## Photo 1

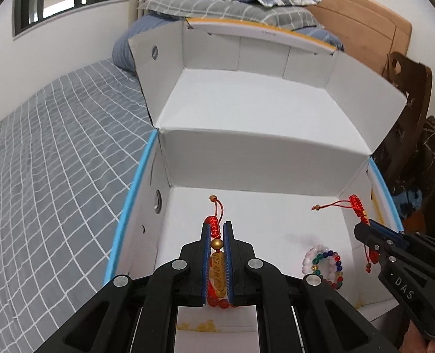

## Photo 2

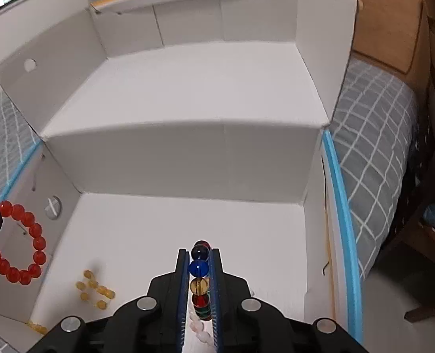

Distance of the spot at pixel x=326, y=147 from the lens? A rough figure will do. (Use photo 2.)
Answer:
Around 19 centimetres
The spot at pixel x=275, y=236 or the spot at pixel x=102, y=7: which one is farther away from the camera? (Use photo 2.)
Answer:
The spot at pixel x=102, y=7
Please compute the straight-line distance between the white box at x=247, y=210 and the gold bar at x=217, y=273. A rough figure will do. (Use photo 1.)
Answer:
Around 19 centimetres
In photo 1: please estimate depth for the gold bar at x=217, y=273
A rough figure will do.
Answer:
Around 10 centimetres
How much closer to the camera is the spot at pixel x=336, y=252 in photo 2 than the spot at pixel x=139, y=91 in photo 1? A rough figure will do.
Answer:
44 centimetres
